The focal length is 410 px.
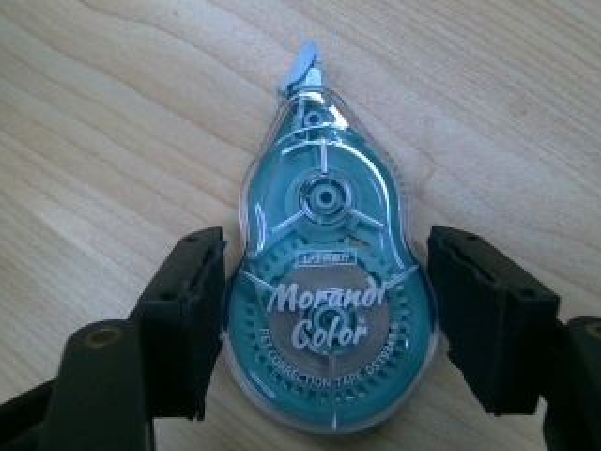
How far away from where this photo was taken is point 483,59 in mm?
116

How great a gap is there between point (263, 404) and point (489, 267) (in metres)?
0.051

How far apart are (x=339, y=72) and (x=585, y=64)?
7.0 centimetres

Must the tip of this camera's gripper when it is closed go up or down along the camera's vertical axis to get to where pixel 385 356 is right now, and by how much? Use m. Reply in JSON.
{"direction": "down", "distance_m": 0.019}

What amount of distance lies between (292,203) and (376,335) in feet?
0.102

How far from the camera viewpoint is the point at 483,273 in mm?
74

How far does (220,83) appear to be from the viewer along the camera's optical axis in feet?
0.372

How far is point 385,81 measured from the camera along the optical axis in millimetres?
115

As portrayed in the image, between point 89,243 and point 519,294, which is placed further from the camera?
point 89,243

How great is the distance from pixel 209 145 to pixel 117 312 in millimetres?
51

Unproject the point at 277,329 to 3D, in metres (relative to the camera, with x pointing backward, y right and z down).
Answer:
(-0.080, -0.005, 0.021)

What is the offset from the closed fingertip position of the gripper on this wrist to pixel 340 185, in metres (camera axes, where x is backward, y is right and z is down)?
(0.029, 0.002, -0.015)

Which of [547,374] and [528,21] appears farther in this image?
[528,21]

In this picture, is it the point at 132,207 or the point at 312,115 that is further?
the point at 132,207

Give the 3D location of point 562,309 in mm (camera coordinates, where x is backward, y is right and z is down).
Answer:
(-111, 70, 22)

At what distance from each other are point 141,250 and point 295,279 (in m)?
0.051

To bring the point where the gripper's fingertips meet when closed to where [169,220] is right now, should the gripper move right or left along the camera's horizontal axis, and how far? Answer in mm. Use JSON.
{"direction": "left", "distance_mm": 41}

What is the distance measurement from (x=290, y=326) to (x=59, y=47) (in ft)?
0.334

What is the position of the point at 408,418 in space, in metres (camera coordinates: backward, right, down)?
(-0.106, 0.028, 0.050)

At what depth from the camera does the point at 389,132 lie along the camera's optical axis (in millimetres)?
114

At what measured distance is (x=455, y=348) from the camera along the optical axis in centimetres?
8.3

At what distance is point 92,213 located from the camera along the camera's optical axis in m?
0.109

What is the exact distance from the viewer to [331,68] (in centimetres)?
11.5

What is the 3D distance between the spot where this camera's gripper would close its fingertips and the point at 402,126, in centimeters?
4.1

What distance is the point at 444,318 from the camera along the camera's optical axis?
87 millimetres
